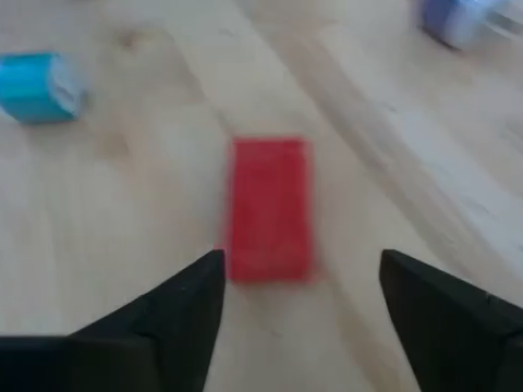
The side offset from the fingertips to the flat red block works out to 1.0 cm to the left.
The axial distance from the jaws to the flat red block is 2.9 cm.
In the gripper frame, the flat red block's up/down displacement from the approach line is 0.6 cm up.
